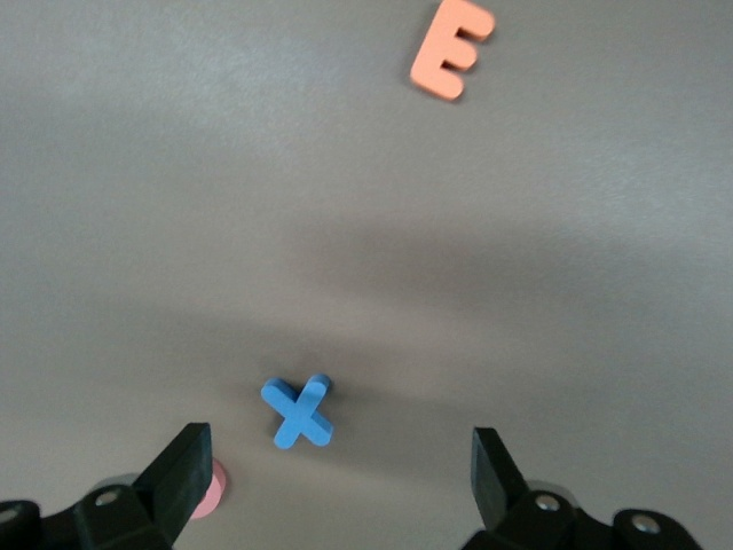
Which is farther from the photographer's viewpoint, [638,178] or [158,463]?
[638,178]

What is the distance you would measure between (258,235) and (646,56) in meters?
0.165

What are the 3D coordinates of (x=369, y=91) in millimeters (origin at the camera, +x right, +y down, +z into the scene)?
(0, -73, 171)

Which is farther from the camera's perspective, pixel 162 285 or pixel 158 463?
pixel 162 285

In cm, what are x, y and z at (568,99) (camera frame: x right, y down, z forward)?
(7.7, -7.0, 17.0)

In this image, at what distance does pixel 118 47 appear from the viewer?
16.8 centimetres

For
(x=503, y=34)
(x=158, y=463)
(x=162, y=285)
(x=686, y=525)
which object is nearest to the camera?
(x=158, y=463)

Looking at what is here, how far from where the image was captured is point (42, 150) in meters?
0.178

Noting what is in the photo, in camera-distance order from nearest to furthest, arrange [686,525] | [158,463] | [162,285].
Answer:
[158,463]
[162,285]
[686,525]

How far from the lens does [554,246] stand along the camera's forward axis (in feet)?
0.601

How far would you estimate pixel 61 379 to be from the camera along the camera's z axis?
201 millimetres

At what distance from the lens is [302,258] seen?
186 millimetres

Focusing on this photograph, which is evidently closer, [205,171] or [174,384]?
[205,171]

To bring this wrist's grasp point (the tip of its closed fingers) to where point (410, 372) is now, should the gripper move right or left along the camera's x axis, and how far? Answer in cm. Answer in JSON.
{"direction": "right", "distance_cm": 2.8}

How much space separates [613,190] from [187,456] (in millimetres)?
183

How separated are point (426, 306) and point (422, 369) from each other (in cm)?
2.9

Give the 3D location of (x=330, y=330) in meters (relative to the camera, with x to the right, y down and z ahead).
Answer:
(-0.017, 0.022, 0.193)

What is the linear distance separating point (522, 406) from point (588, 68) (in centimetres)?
14.2

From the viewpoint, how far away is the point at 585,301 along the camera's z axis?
188mm

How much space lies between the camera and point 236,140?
0.576 feet

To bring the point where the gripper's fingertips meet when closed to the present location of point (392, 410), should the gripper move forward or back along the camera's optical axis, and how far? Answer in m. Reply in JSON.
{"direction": "forward", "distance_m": 0.038}

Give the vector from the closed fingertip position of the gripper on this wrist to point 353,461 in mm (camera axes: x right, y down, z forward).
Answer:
(2, 23, 44)

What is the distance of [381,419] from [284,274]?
8.0 cm

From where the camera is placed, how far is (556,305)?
0.189 metres

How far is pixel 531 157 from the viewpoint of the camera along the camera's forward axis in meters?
0.175

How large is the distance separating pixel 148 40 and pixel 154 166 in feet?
0.153

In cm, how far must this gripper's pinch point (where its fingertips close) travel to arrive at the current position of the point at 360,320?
5.3
